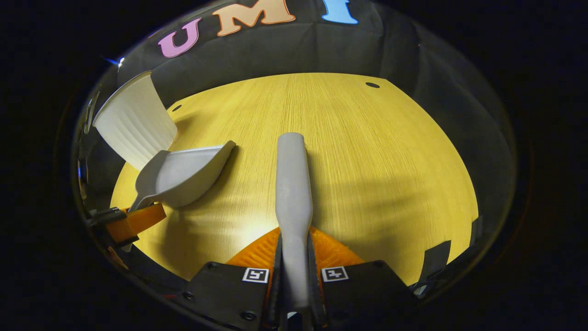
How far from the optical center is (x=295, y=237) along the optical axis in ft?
0.352

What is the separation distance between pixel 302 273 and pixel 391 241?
12.8cm

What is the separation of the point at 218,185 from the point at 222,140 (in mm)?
103

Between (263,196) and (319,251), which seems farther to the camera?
(263,196)

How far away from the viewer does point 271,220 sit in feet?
0.562

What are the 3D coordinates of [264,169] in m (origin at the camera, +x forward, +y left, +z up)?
(0.209, 0.037, 0.017)

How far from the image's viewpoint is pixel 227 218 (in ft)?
0.577

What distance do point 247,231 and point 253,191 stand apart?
5.9 centimetres

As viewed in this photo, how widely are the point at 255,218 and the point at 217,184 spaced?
3.25 inches

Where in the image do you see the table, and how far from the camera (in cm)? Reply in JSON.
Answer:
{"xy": [367, 161], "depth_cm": 20.1}

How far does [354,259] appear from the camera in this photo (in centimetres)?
8.4

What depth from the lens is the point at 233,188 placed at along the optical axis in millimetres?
197

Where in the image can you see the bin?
(173,108)

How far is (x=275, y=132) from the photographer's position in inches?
9.63

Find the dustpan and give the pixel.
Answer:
[183, 172]

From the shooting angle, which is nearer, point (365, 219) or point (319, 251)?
point (319, 251)

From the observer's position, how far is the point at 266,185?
19.6 cm

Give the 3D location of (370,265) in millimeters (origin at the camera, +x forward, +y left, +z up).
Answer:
(67, -47, -58)

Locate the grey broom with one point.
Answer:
[293,184]

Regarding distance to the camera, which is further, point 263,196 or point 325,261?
point 263,196

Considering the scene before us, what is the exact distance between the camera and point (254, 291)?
0.177ft
